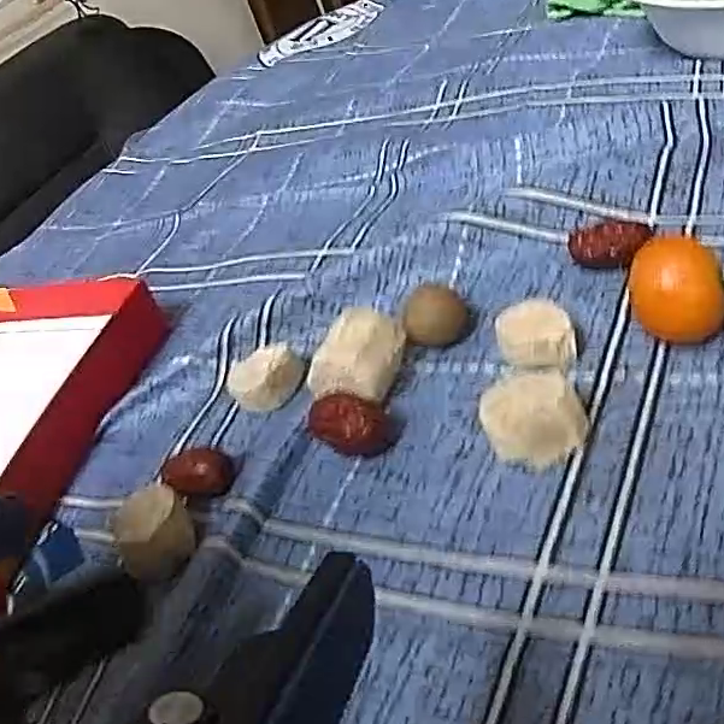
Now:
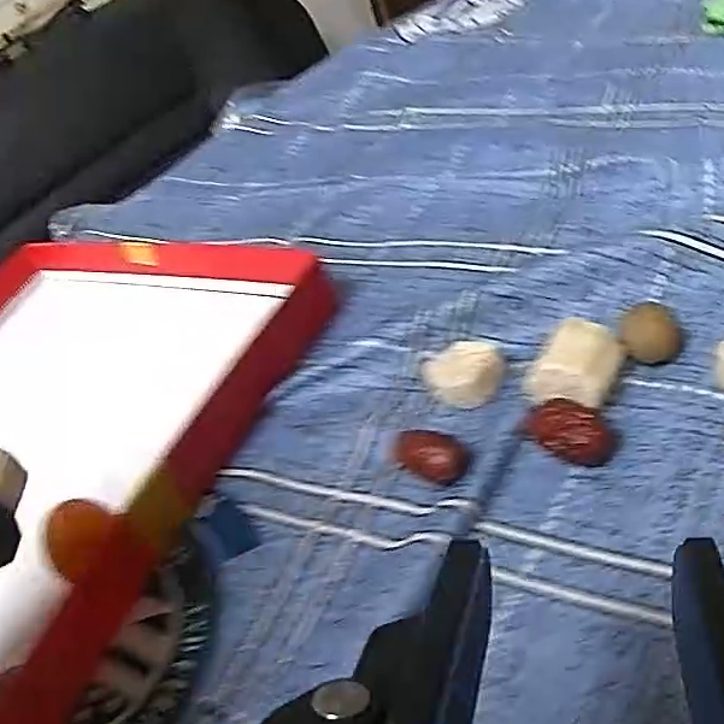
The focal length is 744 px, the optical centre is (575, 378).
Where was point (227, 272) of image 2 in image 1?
[69, 310]
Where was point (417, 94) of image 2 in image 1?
[270, 116]
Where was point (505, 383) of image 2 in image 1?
[301, 383]
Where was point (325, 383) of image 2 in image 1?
[148, 404]
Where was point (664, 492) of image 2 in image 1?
[440, 474]
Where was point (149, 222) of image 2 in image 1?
[25, 270]
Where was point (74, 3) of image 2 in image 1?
out of view
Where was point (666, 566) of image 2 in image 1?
[440, 553]
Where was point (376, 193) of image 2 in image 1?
[216, 216]
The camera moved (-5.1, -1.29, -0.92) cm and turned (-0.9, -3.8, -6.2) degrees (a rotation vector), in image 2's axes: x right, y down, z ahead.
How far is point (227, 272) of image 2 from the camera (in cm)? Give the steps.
Same point in image 1: (69, 310)
Lens distortion: too large to triangulate
Estimated depth ≈ 32.0 cm
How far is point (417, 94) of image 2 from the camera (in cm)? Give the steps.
Same point in image 1: (270, 116)
Lens distortion: too large to triangulate
Estimated depth ≈ 47.8 cm
